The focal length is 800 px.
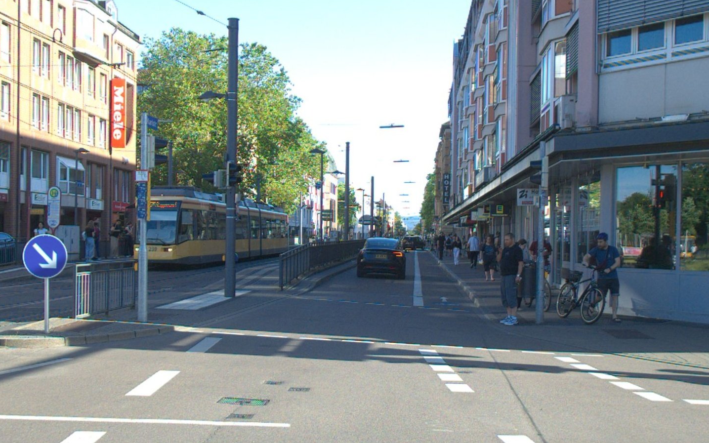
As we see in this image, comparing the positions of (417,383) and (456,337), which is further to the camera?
(456,337)

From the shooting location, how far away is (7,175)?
4620 centimetres

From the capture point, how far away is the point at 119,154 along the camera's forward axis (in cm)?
6313

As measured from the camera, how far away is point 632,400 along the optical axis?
8.21m

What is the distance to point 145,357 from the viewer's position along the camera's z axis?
32.6ft

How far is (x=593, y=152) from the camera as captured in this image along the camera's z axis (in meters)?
16.8

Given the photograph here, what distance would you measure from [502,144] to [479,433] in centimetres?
2947

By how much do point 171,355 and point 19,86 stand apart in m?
41.7

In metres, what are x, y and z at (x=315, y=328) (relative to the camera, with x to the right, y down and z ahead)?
(-0.67, 1.75, 13.66)

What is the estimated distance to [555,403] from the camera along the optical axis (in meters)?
7.91

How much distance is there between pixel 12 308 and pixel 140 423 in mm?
10387

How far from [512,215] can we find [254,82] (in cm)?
4983

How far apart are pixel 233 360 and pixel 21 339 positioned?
307 cm

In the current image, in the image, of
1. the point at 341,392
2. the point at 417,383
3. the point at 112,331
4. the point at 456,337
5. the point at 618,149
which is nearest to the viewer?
the point at 341,392

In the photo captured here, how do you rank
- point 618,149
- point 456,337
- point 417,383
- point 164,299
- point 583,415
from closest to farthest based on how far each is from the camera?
1. point 583,415
2. point 417,383
3. point 456,337
4. point 618,149
5. point 164,299

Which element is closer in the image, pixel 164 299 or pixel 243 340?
pixel 243 340

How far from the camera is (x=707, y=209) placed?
2666cm

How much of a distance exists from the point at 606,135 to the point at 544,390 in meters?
8.97

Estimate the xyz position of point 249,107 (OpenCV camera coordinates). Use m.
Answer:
(-9.78, -10.07, 74.42)

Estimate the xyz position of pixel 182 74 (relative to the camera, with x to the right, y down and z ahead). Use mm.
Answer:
(-16645, -13533, 77254)

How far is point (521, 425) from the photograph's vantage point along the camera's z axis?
6940 mm

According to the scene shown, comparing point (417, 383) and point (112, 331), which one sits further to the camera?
point (112, 331)

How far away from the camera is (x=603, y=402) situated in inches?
320
